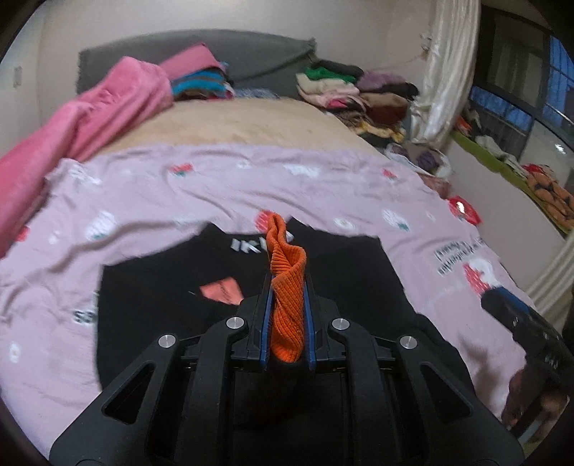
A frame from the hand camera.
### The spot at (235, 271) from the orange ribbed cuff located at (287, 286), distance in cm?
Approx. 18 cm

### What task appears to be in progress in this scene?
A garment appears to be being handled or arranged on a bed.

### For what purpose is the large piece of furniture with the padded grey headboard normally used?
It is normally used for sleeping or resting.

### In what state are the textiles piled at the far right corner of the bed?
They are folded and stacked in piles.

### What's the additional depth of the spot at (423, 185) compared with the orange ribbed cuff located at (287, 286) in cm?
Approx. 52 cm

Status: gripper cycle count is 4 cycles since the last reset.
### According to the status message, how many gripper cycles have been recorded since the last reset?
4 cycles

